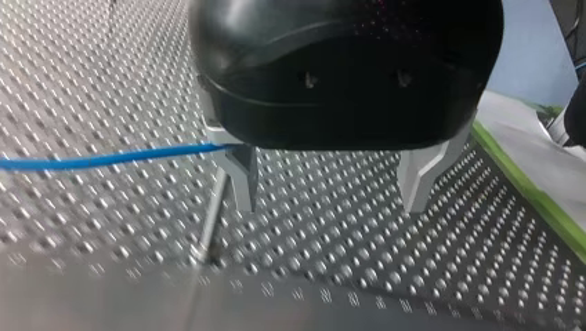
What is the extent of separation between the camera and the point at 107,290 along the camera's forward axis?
23.3 cm

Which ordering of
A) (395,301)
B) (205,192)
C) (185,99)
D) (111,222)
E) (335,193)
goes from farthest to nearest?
1. (185,99)
2. (335,193)
3. (205,192)
4. (395,301)
5. (111,222)

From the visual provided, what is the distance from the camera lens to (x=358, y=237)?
34.5 centimetres

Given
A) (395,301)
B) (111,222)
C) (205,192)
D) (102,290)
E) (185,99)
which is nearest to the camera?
(102,290)

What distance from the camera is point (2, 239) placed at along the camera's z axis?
236 millimetres

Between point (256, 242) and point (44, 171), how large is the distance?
0.498ft

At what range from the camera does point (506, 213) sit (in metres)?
0.457

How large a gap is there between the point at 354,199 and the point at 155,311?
210mm

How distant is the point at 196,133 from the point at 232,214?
10.9 cm

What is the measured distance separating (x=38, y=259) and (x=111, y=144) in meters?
0.125

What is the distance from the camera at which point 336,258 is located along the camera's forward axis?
1.022 ft

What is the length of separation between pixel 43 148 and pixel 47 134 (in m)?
0.020

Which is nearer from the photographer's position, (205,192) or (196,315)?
(196,315)

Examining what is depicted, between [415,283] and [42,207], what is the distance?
0.261 meters

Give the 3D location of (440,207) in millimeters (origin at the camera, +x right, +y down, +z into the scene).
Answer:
(143, 33, 420)

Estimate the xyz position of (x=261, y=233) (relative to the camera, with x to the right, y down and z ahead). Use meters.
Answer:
(-0.025, 0.043, 0.308)

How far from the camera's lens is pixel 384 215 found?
0.377 m

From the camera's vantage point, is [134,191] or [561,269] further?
[561,269]

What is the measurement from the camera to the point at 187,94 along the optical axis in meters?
0.446

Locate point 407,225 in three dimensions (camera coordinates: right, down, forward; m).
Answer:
(0.099, 0.046, 0.375)

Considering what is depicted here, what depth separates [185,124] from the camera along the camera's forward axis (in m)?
0.395

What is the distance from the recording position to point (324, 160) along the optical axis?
424 mm
